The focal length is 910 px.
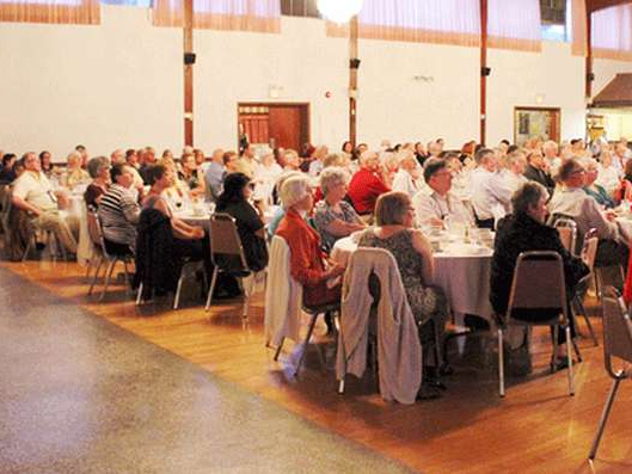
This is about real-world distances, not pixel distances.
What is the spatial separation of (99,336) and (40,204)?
408 cm

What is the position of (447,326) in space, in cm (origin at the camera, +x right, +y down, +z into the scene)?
(94, 64, 653)

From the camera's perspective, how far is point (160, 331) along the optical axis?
6.64m

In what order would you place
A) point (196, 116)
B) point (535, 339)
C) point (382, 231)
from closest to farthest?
point (382, 231) < point (535, 339) < point (196, 116)

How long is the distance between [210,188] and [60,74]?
5020 mm

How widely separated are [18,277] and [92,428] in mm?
4989

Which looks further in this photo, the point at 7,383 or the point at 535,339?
the point at 535,339

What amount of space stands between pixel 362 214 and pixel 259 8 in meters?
8.72

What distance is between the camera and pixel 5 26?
13.7m

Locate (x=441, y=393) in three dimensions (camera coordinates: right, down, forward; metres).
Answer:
(0.69, 0.86, 5.01)

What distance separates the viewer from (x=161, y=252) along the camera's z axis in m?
7.41

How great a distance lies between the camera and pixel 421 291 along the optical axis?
4.92 m

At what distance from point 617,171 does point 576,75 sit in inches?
373

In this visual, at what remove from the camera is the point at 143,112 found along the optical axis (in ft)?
49.0

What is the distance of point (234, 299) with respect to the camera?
7.87m

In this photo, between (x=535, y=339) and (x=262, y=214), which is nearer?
(x=535, y=339)

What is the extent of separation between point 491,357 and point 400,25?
13.2 meters

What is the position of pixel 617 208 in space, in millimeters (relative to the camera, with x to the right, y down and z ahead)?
(2765, -263, 8410)

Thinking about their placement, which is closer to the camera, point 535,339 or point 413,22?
point 535,339

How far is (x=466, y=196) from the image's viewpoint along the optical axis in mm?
10238

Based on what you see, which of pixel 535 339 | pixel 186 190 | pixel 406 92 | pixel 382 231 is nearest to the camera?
pixel 382 231

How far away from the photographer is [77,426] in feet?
14.7

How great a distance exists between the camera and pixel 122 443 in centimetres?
424
